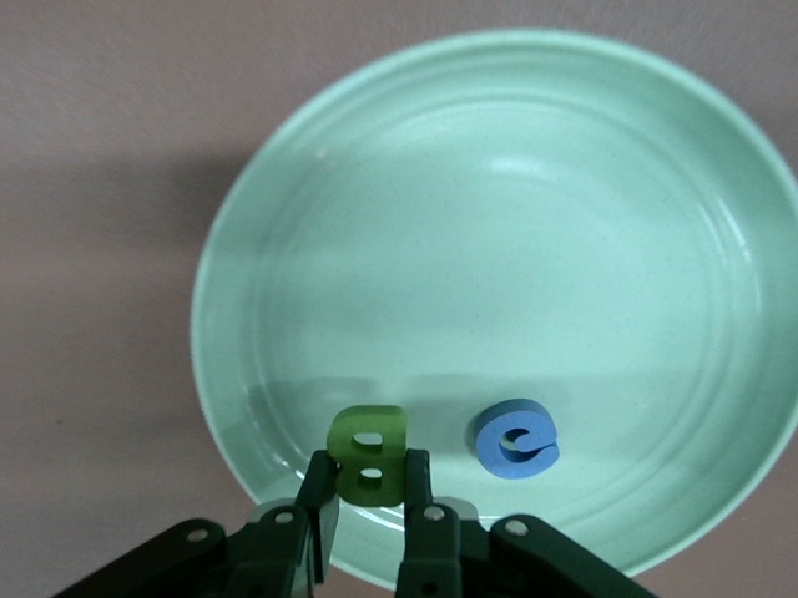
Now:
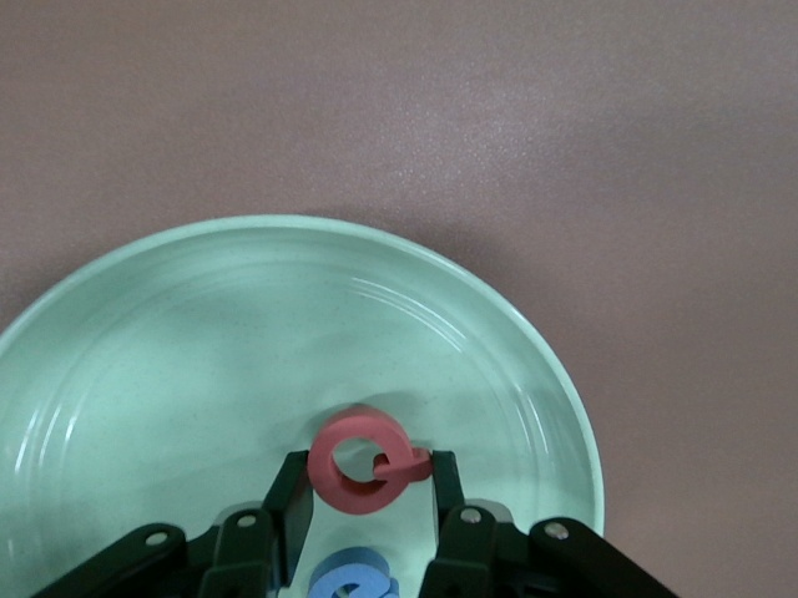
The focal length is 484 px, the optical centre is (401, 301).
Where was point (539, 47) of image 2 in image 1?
out of view
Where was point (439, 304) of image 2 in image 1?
[696, 176]
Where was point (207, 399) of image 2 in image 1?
[435, 227]
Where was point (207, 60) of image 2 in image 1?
out of view
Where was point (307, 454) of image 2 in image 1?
on the gripper
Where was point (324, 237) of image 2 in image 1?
[625, 75]
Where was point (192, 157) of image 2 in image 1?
out of view
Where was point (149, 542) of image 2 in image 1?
on the gripper
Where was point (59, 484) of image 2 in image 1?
[283, 279]
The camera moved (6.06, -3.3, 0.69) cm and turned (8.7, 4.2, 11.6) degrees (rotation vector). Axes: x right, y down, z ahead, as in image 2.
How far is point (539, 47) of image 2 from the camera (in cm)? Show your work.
Same point in image 1: out of view, so can't triangulate
Depth by eye ≈ 15.1 cm
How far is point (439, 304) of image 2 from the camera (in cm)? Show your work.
Same point in image 1: (696, 176)
Lens distortion: small
With the camera's turn undone = (696, 176) rotated by (-8.7, -4.2, -11.6) degrees = (619, 206)
Parallax in x = 619 - 439 = 180 px
Pixels from centre = 619 - 401 = 218 px
Depth = (focal length * move right - pixels from centre * move ahead) / parallax = (484 * 6.06 - 218 * 0.69) / 180 = (2933.04 - 150.42) / 180 = 2782.62 / 180 = 15.5 cm
